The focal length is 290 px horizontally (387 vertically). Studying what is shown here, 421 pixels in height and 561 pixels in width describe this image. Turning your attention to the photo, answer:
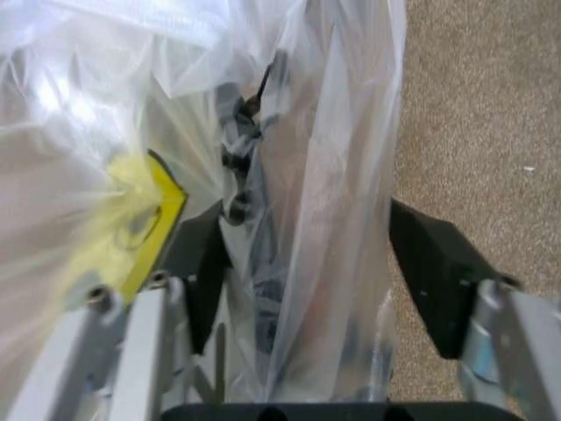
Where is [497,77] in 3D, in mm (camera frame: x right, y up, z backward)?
(237, 110, -304)

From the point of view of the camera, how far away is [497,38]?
30.8 cm

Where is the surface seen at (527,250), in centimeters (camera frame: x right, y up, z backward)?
(24.3, -2.7, -27.4)

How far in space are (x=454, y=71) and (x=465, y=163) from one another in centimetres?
8.1

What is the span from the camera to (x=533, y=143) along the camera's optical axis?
0.286m

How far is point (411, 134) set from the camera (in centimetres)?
32.2

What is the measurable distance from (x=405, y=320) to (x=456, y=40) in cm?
24.2

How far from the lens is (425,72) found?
325 mm

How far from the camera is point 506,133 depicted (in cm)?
29.4

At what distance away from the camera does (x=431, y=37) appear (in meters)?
0.327

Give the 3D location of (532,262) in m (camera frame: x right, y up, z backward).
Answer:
(0.245, -0.035, -0.271)

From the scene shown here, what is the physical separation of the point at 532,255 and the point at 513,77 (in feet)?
0.463

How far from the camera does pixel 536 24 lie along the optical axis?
11.76 inches

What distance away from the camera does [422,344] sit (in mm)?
290

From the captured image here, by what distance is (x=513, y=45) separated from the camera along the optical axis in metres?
0.303

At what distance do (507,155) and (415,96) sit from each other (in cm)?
10.3

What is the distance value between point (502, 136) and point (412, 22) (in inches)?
5.46

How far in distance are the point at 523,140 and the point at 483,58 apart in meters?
0.079
